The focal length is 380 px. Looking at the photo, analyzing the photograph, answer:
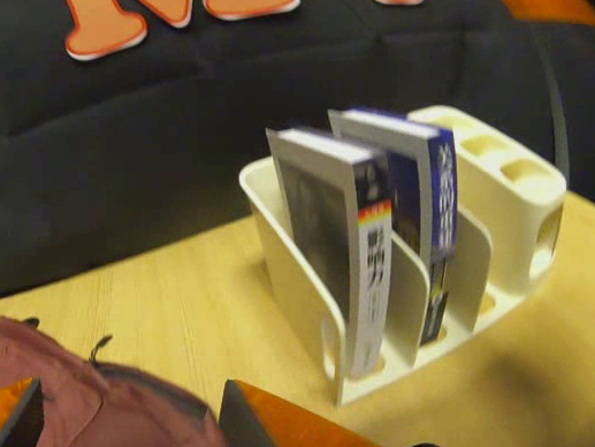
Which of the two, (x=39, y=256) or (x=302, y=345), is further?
(x=39, y=256)

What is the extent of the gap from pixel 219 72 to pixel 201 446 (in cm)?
53.5

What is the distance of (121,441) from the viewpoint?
228 mm

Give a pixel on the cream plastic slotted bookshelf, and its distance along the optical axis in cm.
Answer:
(303, 282), 31.9 cm

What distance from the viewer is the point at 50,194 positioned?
490mm

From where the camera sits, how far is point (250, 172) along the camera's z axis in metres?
0.427

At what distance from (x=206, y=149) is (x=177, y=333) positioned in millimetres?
328

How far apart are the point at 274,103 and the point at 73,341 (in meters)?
0.528

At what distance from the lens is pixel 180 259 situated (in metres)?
0.602

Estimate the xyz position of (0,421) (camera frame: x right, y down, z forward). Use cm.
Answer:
(-8.7, 7.6, 7.4)

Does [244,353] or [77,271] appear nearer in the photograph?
[244,353]

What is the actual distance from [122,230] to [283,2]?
52.2cm

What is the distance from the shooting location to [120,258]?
24.42 inches

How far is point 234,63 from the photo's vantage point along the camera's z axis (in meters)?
0.513

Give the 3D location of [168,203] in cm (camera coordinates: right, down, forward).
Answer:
(-21.8, -4.0, 59.8)

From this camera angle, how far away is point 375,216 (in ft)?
0.866

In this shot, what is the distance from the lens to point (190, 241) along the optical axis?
66.6 centimetres

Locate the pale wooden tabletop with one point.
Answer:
(539, 386)

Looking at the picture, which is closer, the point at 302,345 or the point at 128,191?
the point at 302,345
